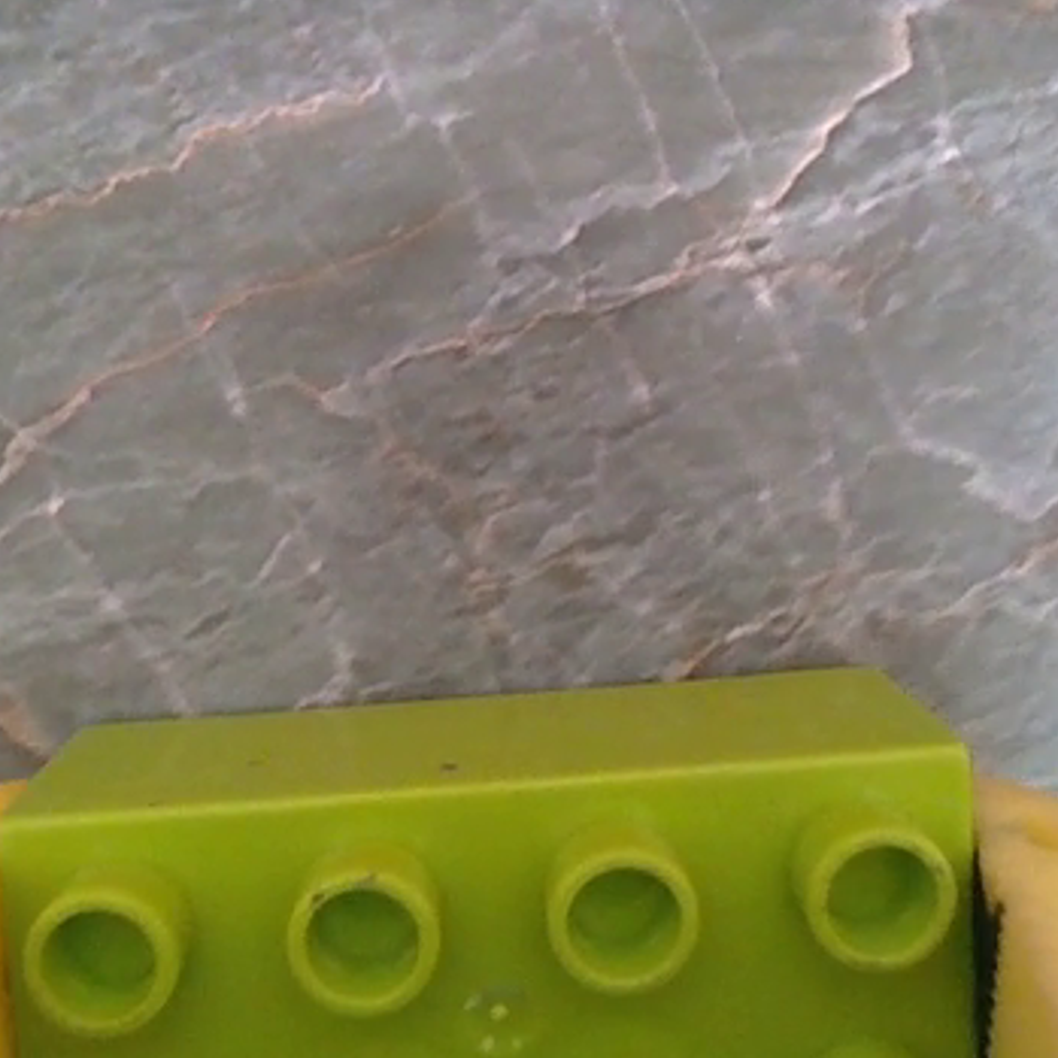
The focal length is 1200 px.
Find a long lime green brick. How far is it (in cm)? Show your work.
Position in the image: (622, 904)
Edge pixels: (4, 900), (968, 900)
Apparent size = 968 - 4 = 964 px
Physical size ≈ 6.4 cm
Distance = focal length * physical size / apparent size = 1200 * 6.4 / 964 = 8.0 cm
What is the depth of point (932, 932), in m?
0.076
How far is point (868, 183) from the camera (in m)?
0.094
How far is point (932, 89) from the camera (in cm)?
9.4
